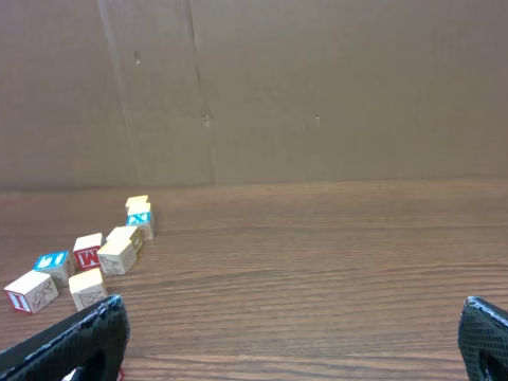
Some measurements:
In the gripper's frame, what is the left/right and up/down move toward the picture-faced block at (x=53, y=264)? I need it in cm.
Shift 27.3 cm to the left and 16.8 cm down.

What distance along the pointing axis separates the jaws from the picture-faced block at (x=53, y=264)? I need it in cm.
The picture-faced block at (x=53, y=264): 24.4 cm.

